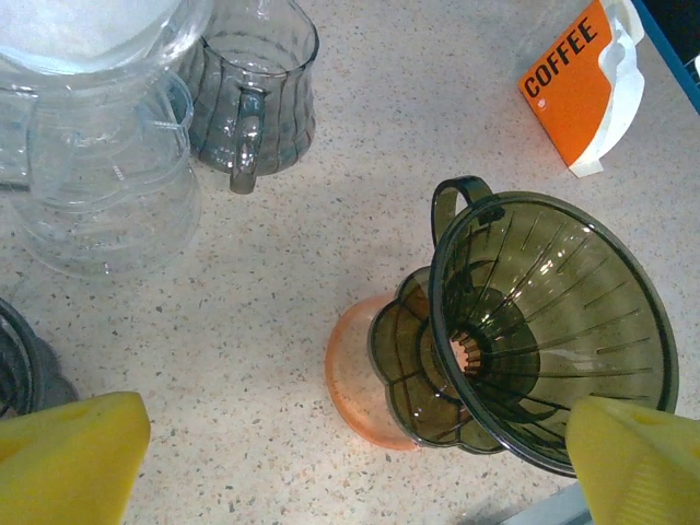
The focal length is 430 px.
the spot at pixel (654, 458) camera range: 2.6 in
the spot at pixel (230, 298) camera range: 11.2 in
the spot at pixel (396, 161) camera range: 14.9 in
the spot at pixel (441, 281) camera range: 5.7 in
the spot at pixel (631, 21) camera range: 15.6 in
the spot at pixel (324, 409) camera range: 10.9 in
